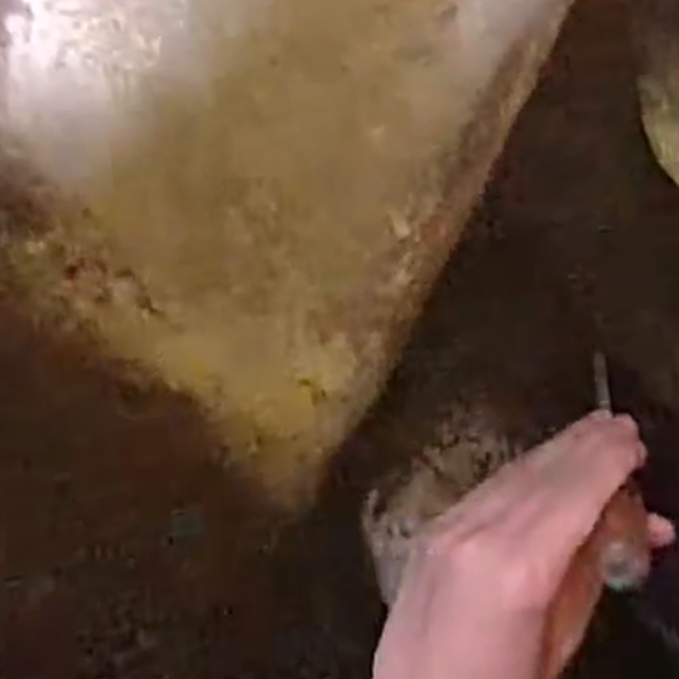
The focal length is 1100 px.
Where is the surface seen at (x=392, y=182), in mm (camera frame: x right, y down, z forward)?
(21, -61, 422)

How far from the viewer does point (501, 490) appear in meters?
0.46

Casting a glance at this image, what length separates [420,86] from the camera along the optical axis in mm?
395

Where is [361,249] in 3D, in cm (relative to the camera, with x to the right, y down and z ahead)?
(0.9, -3.7, 44.4)

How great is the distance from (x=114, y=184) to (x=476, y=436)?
0.684 ft

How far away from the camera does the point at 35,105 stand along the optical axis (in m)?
0.46

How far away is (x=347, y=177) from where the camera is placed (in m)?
0.42

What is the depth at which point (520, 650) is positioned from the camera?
1.379ft

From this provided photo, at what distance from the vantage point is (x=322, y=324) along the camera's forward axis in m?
0.47

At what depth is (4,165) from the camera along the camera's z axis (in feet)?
1.60

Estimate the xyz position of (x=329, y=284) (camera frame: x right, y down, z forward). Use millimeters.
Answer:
(-3, -24, 456)

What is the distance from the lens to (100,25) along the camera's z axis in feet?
1.40

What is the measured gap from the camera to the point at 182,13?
40.7cm
